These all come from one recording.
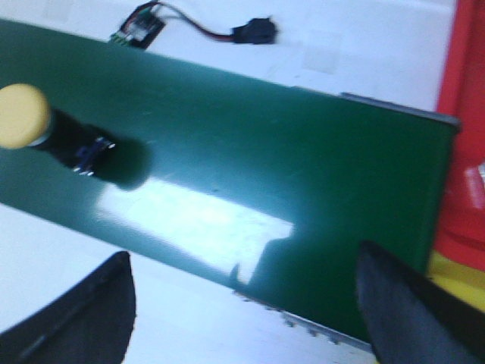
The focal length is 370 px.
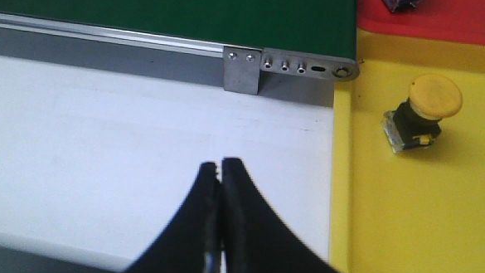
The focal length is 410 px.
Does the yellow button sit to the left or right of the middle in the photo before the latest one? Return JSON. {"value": "left"}
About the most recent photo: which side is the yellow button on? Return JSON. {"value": "right"}
